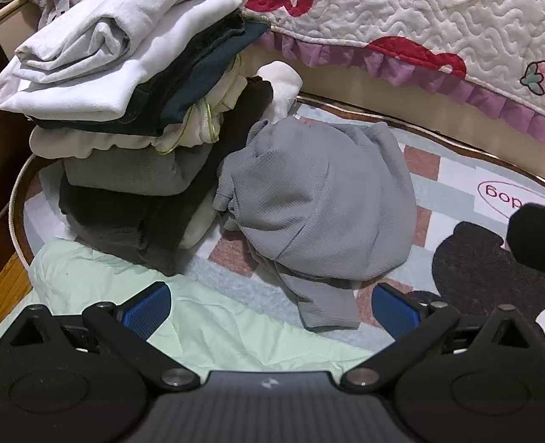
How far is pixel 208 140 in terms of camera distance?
34.2cm

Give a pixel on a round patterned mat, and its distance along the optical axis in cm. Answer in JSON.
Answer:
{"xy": [446, 171], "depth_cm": 48.2}

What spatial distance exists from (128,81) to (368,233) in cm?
30.5

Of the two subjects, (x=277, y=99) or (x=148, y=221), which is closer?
(x=148, y=221)

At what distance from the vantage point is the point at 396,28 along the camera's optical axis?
16.01 inches

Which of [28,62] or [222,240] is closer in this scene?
[28,62]

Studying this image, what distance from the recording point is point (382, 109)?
56.6 centimetres

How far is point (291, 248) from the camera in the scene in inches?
13.40

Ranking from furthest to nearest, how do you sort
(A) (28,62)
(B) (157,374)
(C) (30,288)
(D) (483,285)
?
1. (C) (30,288)
2. (D) (483,285)
3. (A) (28,62)
4. (B) (157,374)

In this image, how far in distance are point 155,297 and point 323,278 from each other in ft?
0.902

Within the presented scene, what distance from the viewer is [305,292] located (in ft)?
1.176

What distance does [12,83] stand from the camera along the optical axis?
231 mm

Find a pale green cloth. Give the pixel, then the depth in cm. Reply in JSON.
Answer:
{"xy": [222, 331], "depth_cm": 35.5}

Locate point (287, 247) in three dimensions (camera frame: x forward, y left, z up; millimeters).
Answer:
(340, -16, -28)

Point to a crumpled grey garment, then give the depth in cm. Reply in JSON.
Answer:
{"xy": [319, 204], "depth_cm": 34.7}

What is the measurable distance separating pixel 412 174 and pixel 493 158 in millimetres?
199

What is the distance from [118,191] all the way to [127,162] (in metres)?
0.063

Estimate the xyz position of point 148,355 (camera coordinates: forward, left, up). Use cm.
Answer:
(6.8, 3.0, -3.3)

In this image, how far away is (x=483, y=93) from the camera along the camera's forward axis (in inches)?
16.25

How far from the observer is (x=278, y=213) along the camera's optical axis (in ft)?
1.111
